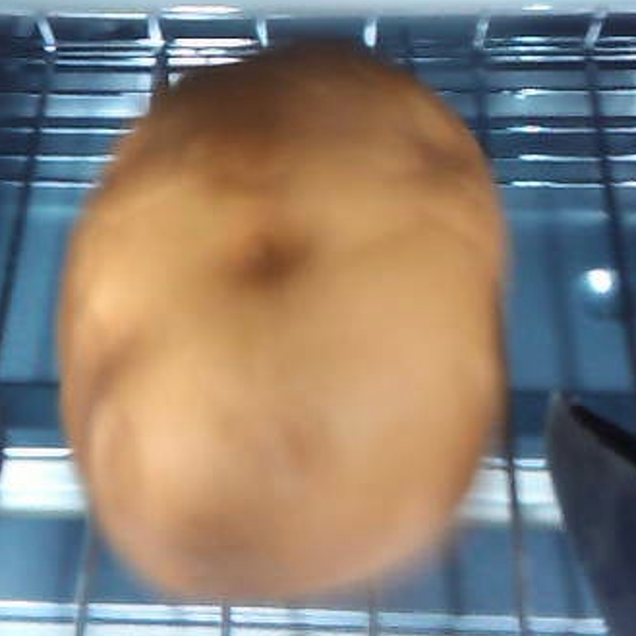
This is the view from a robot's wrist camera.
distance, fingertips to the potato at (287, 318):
2.9 cm.
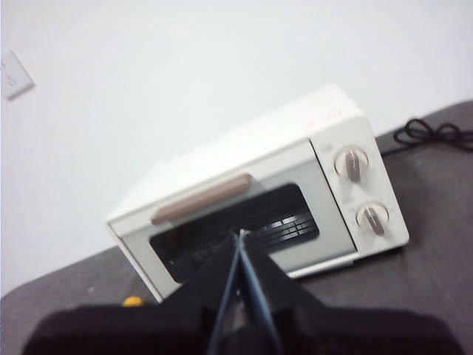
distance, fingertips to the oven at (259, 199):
29.4 cm.
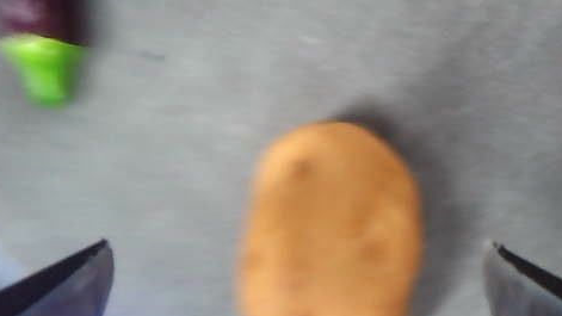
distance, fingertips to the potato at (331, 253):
4.6 cm.
